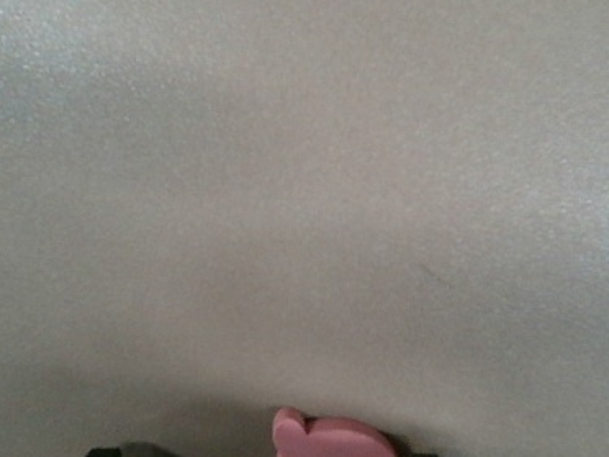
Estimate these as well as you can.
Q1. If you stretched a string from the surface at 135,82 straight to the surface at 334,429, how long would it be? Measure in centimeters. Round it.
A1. Measured point to point, the surface at 135,82 and the surface at 334,429 are 9 centimeters apart.

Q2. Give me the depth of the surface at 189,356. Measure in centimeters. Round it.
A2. The surface at 189,356 is at a depth of 15 centimeters.

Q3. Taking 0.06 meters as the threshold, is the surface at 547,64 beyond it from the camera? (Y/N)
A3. Y

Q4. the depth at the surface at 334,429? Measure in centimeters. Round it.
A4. Relative to the camera, the surface at 334,429 sits at a depth of 14 centimeters.

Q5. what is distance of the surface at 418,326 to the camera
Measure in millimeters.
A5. The depth of the surface at 418,326 is 148 millimeters.

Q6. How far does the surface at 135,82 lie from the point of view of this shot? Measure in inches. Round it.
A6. The surface at 135,82 is at a depth of 6 inches.

